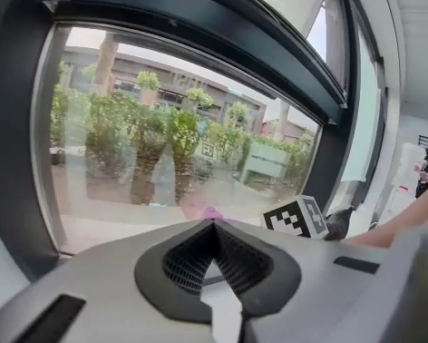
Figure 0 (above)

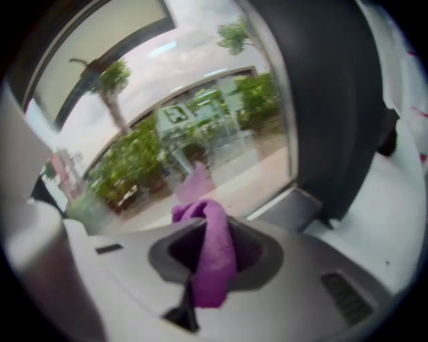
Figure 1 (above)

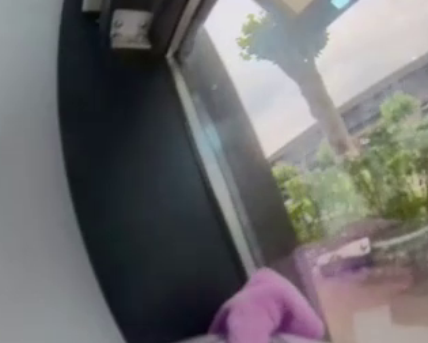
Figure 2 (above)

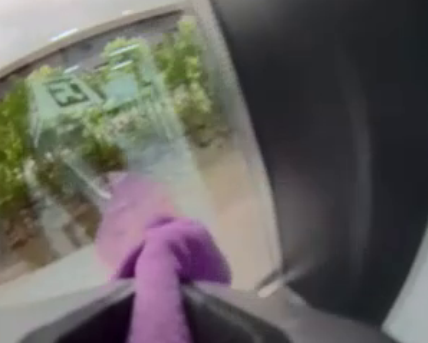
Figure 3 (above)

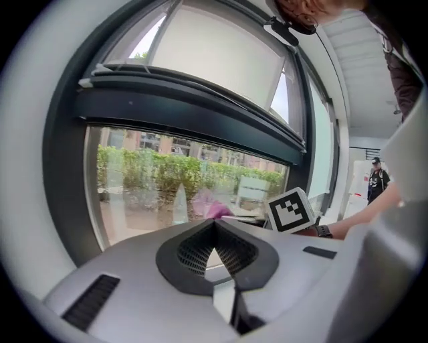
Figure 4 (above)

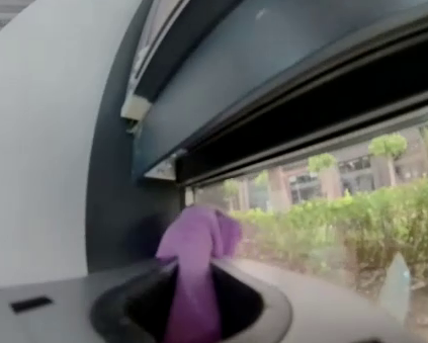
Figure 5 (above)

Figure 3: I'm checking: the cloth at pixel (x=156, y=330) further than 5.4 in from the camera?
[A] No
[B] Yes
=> A
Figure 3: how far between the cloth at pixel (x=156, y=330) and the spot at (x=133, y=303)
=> 0.7 in
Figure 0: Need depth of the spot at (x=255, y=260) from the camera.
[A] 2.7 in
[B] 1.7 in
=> A
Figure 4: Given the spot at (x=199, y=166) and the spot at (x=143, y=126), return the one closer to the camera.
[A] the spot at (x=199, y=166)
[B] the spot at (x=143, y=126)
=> B
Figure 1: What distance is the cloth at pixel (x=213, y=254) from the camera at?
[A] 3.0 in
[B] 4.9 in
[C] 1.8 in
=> A
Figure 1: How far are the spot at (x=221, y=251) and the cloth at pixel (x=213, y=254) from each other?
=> 0.3 in
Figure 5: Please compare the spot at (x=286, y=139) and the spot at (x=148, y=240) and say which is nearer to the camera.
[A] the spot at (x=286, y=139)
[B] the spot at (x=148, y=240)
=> A
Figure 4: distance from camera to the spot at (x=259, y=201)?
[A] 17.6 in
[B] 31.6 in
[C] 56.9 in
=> A
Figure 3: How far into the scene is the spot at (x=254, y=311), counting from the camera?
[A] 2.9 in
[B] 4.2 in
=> A
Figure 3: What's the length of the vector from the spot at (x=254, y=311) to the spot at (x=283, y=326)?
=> 0.5 in
